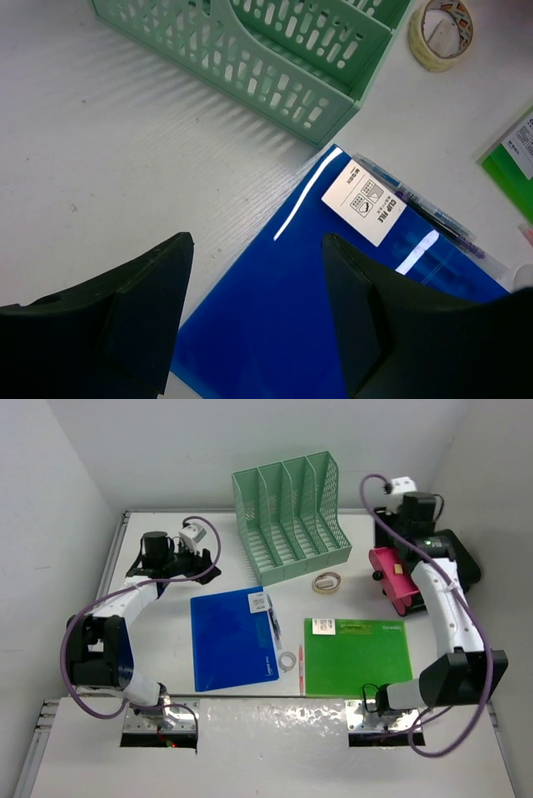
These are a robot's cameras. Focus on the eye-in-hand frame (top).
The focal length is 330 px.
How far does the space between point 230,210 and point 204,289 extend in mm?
71

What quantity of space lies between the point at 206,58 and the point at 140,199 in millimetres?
140

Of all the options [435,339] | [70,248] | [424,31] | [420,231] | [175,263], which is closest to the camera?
[435,339]

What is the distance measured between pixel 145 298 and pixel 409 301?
0.072m

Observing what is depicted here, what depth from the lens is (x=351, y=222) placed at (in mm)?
299

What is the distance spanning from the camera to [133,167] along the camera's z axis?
284 millimetres

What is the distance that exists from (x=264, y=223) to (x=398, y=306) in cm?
23.2

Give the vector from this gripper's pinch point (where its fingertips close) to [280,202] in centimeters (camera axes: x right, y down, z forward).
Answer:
(1.7, -1.7, 15.4)

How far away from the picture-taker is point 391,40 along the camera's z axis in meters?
0.257

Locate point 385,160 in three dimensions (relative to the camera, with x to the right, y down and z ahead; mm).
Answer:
(121, -44, 335)

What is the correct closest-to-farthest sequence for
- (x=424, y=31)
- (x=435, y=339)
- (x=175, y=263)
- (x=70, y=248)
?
(x=435, y=339) → (x=175, y=263) → (x=70, y=248) → (x=424, y=31)

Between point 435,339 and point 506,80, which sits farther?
point 506,80

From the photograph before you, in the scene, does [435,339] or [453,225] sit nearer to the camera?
[435,339]

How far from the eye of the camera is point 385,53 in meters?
0.256

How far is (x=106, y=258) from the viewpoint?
0.865 feet

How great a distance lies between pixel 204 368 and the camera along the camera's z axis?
0.258 m

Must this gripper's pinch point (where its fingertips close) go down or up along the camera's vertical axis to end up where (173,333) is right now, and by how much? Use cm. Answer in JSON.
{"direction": "down", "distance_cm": 3.3}

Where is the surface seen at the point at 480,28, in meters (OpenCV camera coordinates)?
(0.264, -0.218, 0.400)

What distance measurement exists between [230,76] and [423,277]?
0.263 meters

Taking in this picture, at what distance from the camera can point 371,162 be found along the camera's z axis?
1.083ft

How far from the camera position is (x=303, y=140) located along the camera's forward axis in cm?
32.0

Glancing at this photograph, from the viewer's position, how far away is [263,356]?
268 mm

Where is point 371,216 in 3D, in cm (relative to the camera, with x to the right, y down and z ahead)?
(9.5, 1.2, 30.3)

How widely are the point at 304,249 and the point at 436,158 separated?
0.182 meters

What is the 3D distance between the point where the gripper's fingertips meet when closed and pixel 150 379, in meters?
0.070

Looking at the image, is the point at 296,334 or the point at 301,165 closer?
the point at 296,334

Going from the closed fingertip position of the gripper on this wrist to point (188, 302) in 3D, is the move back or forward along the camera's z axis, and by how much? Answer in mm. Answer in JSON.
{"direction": "forward", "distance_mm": 119}
